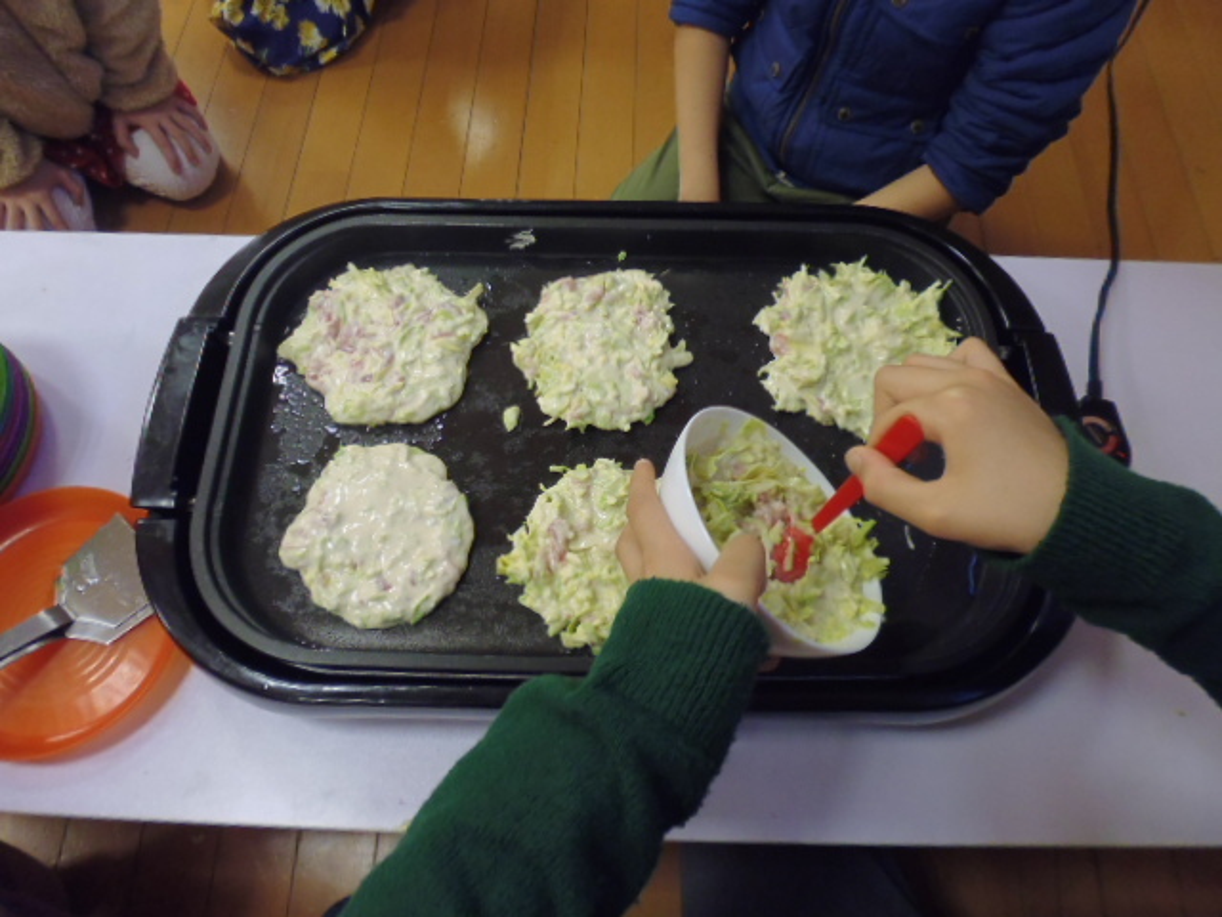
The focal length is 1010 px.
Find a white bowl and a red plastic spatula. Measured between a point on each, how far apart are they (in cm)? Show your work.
White bowl: at (707, 549), depth ~ 48.0 cm
Red plastic spatula: at (841, 501), depth ~ 50.8 cm
Offset across the image ~ 7.3 cm
Depth offset = 50.8 - 48.0 = 2.8 cm
Straight-line distance = sqrt(offset across the image**2 + depth offset**2) = sqrt(7.3**2 + 2.8**2) = 7.8 cm
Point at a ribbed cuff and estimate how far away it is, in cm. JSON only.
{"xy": [684, 658], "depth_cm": 42.3}
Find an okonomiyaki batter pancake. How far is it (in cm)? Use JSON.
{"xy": [386, 344], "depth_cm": 63.5}
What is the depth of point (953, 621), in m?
0.56
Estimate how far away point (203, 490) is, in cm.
56.1
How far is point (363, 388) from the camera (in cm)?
62.2
